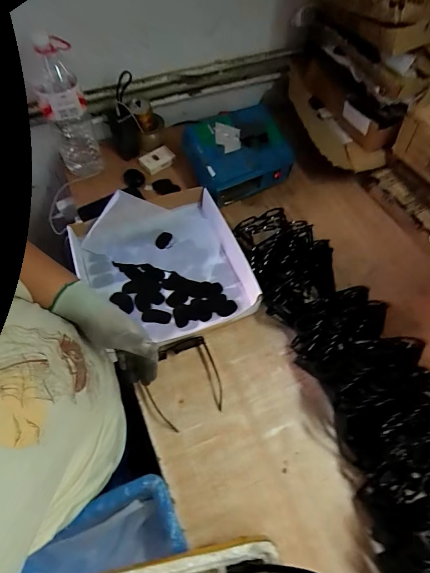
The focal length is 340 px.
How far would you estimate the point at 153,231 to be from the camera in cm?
84.7

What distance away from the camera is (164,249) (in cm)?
83.2

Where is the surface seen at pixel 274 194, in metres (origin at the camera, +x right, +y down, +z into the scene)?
(0.157, -0.244, 0.909)

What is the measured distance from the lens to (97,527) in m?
0.565

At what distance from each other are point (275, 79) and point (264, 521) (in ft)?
3.621

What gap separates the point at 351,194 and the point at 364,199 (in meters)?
0.036

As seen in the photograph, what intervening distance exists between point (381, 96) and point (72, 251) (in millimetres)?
786

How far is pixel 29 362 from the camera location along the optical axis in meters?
0.352

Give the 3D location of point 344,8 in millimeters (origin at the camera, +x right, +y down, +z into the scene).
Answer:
(283, -610, 757)

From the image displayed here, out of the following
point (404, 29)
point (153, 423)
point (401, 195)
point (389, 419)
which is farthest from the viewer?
point (401, 195)

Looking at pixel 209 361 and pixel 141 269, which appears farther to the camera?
pixel 141 269

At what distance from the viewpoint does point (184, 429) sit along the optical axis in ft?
2.130

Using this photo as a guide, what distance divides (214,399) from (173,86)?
813 mm

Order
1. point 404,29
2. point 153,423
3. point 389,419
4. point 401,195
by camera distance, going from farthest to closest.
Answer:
point 401,195
point 404,29
point 153,423
point 389,419

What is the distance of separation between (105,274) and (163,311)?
0.536 feet

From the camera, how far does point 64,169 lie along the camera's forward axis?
93.8 cm

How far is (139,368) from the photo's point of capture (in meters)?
0.541

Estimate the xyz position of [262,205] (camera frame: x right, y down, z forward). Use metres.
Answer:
(0.124, -0.212, 0.902)

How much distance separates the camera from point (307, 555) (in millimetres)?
566

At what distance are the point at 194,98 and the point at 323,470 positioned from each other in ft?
3.205

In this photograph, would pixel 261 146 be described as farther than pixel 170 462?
Yes

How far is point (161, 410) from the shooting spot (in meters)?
0.662

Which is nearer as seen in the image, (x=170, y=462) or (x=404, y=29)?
(x=170, y=462)
